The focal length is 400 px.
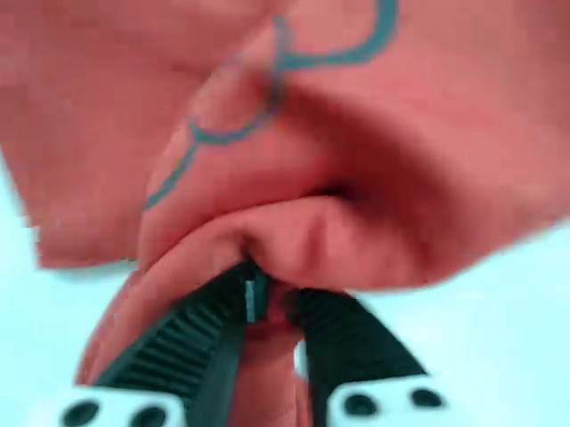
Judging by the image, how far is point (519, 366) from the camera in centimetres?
14.8

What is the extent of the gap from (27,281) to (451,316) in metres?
0.163

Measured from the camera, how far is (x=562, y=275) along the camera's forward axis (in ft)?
0.455

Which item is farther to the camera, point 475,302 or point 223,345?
point 475,302

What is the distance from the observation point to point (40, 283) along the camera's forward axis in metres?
0.160

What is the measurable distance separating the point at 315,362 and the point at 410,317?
7.1 cm

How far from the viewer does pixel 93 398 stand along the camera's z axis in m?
0.073

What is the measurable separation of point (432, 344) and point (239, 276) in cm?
8.1

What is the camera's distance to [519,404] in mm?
152

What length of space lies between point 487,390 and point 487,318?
0.031m

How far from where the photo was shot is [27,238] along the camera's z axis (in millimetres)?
156

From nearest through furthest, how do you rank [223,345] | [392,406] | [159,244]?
[392,406] → [223,345] → [159,244]

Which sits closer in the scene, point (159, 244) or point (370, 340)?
point (370, 340)

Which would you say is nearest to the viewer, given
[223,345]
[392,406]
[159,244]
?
[392,406]

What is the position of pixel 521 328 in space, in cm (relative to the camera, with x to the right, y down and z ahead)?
(8.5, 4.1, 14.4)

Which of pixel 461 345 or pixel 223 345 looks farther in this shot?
pixel 461 345

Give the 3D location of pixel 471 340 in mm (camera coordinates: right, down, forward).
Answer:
(68, 46, 147)

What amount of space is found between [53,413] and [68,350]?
0.111 metres

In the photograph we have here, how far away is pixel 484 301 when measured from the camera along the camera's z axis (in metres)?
0.143

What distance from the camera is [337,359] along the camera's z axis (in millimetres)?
88

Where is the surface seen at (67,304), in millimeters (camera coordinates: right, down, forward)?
(-87, 36, 161)

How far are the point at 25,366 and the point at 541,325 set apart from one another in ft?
0.673

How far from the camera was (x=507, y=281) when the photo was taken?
0.140 m
